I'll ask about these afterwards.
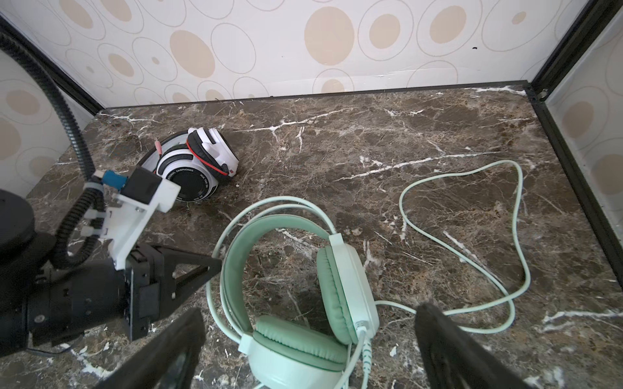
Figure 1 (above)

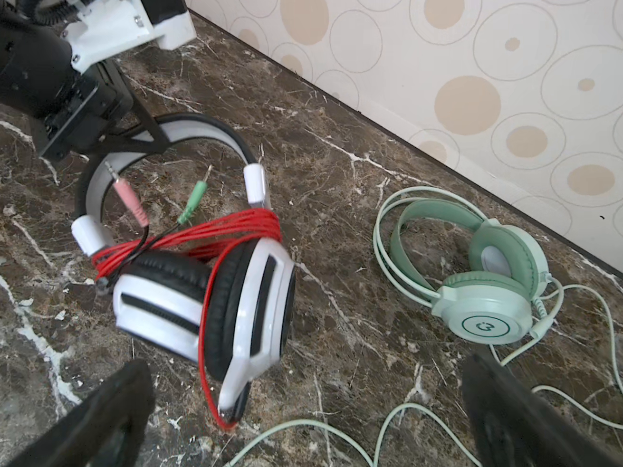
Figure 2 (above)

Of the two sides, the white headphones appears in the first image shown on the left.
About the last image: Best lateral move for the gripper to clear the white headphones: right.
